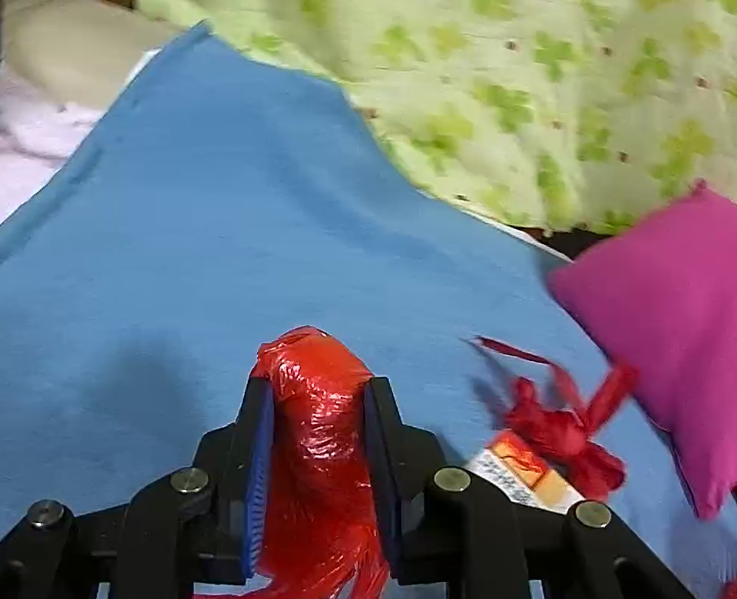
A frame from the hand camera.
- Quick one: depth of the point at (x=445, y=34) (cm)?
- About 75.3 cm.
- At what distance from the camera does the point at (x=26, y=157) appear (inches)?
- 12.2 in from the camera.
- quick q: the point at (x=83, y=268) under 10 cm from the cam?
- No
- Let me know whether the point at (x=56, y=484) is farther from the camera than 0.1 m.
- Yes
